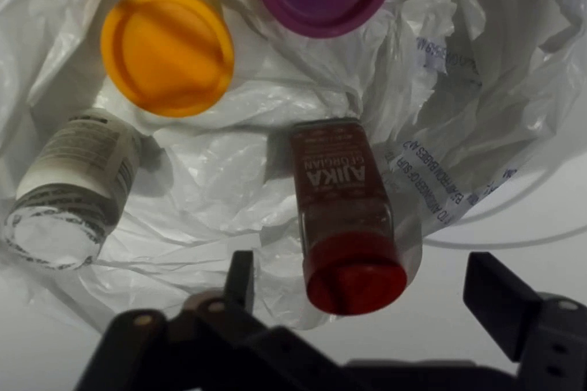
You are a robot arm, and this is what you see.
As for the orange-lidded pot and the dark-red bottle seen at x=341, y=178, the farther away is the dark-red bottle.
The estimated width of the dark-red bottle seen at x=341, y=178 is 0.043 m.
The distance from the camera to the white bottle seen at x=79, y=173 is 0.190 m.
Taking its longest dimension, the white bottle seen at x=79, y=173 measures about 0.086 m.
